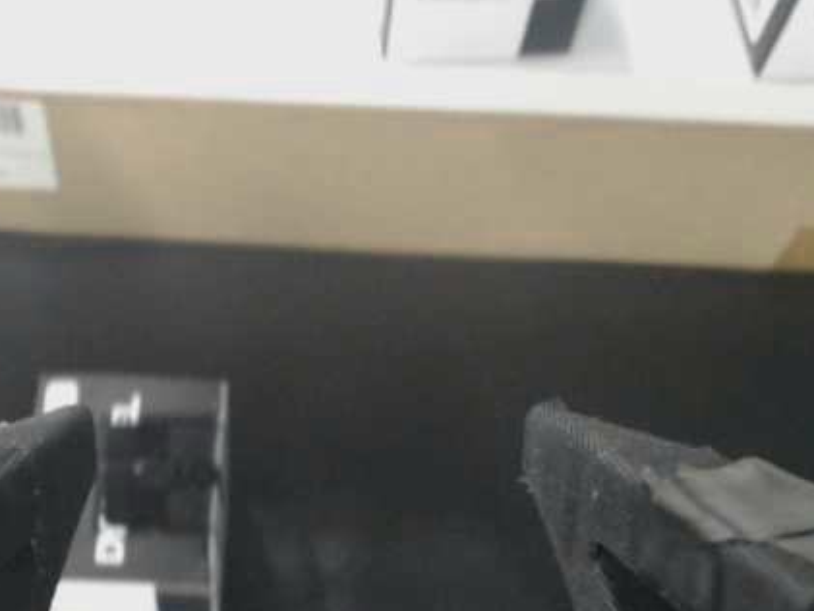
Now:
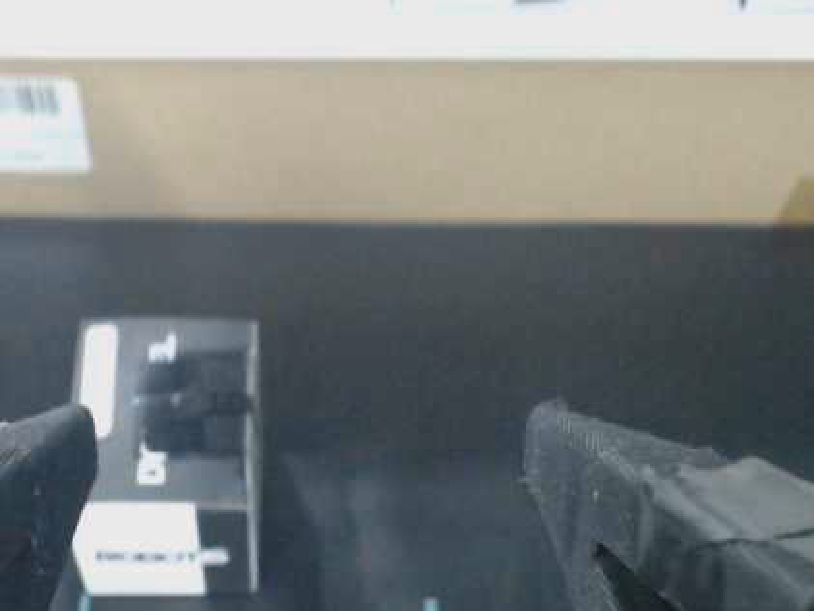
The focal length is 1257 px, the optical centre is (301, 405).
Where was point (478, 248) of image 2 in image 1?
[462, 283]
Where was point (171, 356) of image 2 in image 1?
[134, 419]
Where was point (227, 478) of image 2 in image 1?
[189, 556]
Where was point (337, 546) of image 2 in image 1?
[302, 607]
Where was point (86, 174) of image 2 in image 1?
[52, 192]
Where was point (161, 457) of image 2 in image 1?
[120, 532]
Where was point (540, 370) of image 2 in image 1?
[520, 421]
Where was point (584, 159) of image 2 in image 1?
[578, 200]
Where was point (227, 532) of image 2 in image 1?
[187, 606]
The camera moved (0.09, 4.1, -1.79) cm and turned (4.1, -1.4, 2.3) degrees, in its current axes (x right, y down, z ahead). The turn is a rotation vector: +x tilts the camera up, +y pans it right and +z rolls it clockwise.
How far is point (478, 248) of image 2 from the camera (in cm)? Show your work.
Same point in image 1: (462, 283)
Lens distortion: small
With the camera's turn undone = (462, 283) rotated by (-4.1, 1.4, -2.3) degrees = (489, 366)
Disparity in y = 366 - 248 = 118 px
Pixels from centre = 366 - 405 = -39 px
Depth = (focal length * move down - pixels from centre * move ahead) / disparity = (1257 * 4.1 - (-39) * (-1.79)) / 118 = (5153.7 - 69.81) / 118 = 5083.89 / 118 = 43.1 cm
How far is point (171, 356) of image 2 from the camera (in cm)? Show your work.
Same point in image 1: (134, 419)
Lens distortion: small
With the camera's turn undone = (134, 419) rotated by (-4.1, 1.4, -2.3) degrees = (167, 515)
Disparity in y = 515 - 356 = 159 px
Pixels from centre = 515 - 405 = 110 px
Depth = (focal length * move down - pixels from centre * move ahead) / disparity = (1257 * 4.1 - 110 * (-1.79)) / 159 = (5153.7 - (-196.9)) / 159 = 5350.6 / 159 = 33.7 cm
